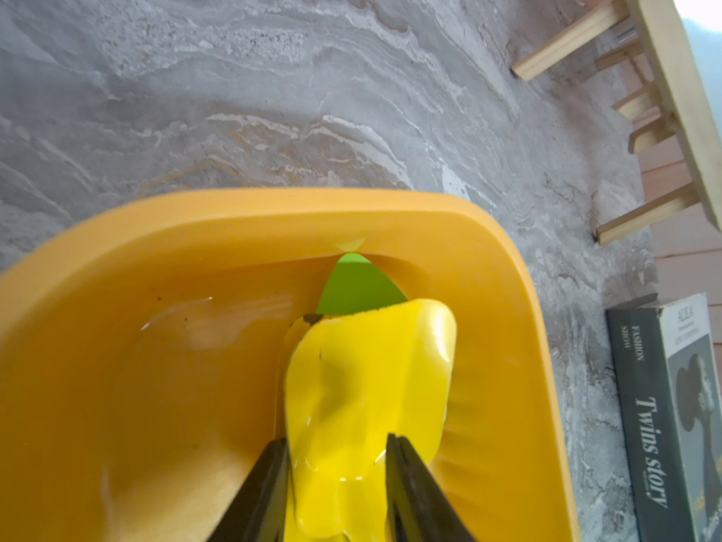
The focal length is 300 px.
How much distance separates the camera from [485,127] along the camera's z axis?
23.6 centimetres

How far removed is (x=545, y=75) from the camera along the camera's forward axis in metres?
0.305

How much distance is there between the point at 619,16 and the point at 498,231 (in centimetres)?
22.9

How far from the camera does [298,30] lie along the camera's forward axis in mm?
149

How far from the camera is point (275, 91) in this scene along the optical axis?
0.138 m

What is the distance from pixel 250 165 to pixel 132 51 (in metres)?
0.054

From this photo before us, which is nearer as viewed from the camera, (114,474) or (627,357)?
(114,474)

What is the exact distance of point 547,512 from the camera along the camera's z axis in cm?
12.3

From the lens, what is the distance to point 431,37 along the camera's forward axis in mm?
210

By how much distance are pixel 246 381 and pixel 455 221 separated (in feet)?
0.312

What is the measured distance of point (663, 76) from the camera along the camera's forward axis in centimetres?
23.0

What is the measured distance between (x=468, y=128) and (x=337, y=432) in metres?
0.208

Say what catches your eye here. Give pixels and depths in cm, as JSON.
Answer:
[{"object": "green blade", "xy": [357, 286], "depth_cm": 12.9}, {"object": "yellow-bladed shovel", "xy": [363, 375], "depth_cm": 10.4}, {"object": "yellow-orange storage box", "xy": [287, 207], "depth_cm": 7.0}]

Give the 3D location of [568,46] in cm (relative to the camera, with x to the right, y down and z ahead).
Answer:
(15.4, -15.7, 24.4)

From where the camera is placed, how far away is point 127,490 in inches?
3.51

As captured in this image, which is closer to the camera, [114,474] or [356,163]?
[114,474]

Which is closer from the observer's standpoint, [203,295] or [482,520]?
[203,295]

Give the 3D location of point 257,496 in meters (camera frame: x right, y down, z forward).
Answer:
(-0.024, 0.048, 0.066)
